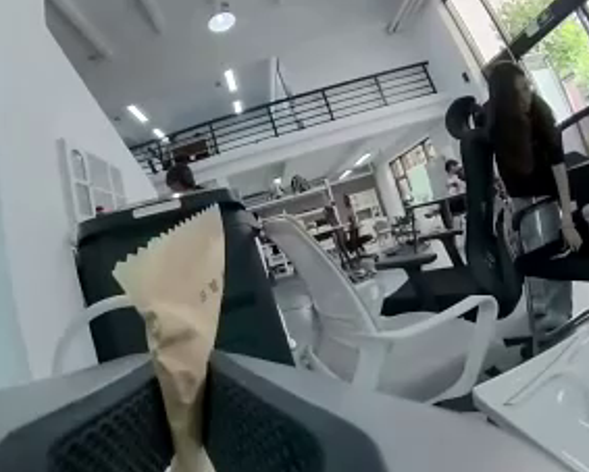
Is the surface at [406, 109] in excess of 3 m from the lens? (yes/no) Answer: Yes.
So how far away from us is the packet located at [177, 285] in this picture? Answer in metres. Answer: 0.1 m.
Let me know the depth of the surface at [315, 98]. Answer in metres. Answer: 5.8 m.
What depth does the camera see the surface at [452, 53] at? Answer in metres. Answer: 5.0 m.
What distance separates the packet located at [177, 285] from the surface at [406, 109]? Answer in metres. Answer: 6.4 m.
